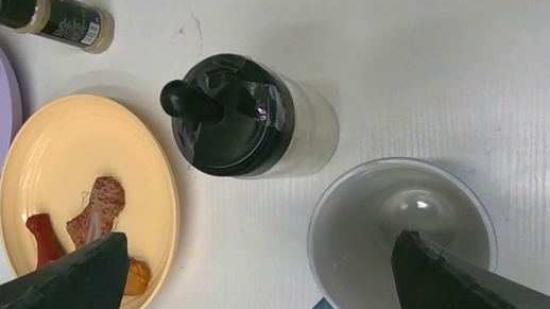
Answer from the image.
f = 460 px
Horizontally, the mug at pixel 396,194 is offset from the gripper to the right.
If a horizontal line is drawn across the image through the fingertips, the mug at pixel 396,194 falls above it.
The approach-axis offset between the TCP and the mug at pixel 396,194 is 10 cm.
